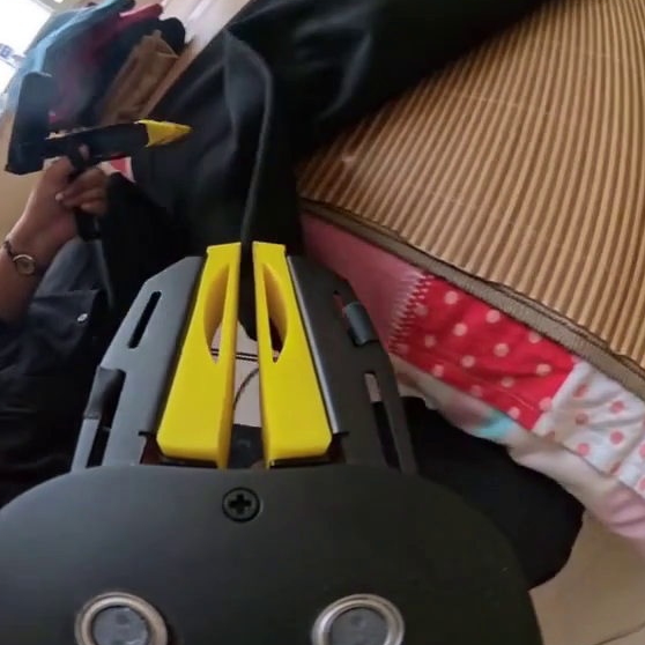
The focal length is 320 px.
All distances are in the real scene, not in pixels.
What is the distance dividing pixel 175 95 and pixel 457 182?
444 mm

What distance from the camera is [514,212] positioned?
181 mm

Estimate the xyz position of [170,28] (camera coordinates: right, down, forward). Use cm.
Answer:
(-28.1, -59.7, 42.5)

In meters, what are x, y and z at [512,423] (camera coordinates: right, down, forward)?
(0.116, 0.064, 0.181)

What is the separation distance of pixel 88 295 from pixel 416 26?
0.51 m

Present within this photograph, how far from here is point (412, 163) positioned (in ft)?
0.71

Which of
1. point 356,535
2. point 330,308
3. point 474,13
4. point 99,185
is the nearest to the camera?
point 356,535

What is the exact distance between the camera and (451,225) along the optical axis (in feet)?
0.65

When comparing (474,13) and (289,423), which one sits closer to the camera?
(289,423)

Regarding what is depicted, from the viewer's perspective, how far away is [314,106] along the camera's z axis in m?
0.23

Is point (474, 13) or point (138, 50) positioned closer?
point (474, 13)

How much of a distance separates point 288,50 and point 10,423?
453 mm

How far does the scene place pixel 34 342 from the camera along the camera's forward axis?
0.30 m

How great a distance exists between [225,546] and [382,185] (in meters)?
0.23

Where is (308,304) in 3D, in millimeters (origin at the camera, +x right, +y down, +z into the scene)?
(-4, -5, 93)

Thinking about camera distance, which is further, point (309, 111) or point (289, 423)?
point (309, 111)

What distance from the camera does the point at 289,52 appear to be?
22.3cm

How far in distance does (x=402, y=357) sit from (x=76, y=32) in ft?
2.20

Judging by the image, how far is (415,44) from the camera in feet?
0.64

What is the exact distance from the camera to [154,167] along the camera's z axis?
0.37m

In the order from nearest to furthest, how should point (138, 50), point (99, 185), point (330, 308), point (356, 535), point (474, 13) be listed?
point (356, 535) → point (330, 308) → point (474, 13) → point (99, 185) → point (138, 50)

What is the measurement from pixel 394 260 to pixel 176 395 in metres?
0.18

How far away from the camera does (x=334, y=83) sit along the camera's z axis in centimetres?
22.4
